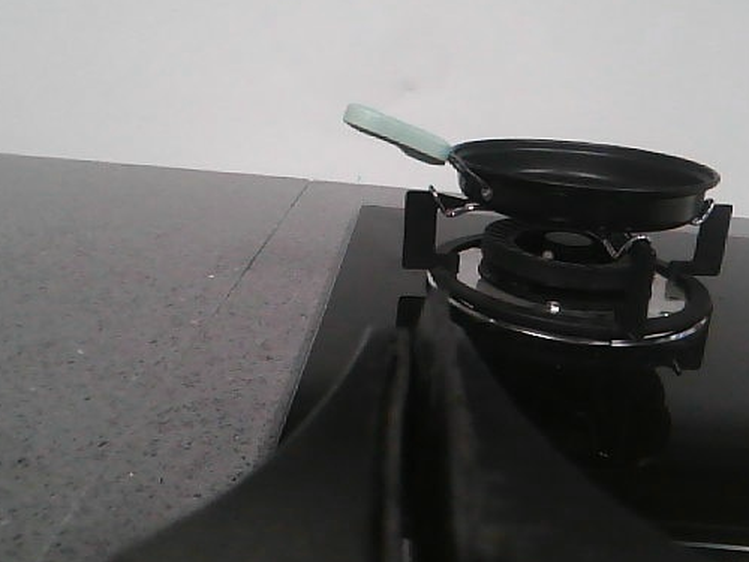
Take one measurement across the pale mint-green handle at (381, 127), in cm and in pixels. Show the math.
True span ≈ 6.0 cm
Endpoints: (344, 112), (448, 156)
Span in the image = √((448 − 344)² + (156 − 112)²) = 113 px
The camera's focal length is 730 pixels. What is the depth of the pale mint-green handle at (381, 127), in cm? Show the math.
Depth = focal length × true span ÷ span in the image = 730 × 6.0 ÷ 113 = 38.8 cm
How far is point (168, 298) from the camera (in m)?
0.430
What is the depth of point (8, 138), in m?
0.738
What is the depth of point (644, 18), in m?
0.702
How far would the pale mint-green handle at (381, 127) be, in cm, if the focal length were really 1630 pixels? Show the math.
Depth = focal length × true span ÷ span in the image = 1630 × 6.0 ÷ 113 = 86.5 cm
